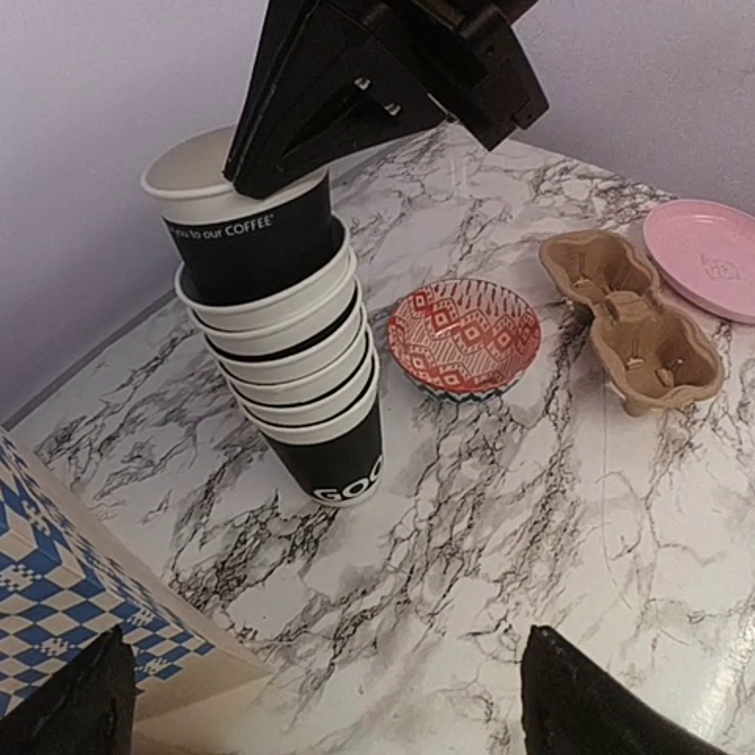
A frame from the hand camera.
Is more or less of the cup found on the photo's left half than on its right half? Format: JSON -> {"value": "more"}
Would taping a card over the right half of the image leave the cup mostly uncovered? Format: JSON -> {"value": "yes"}
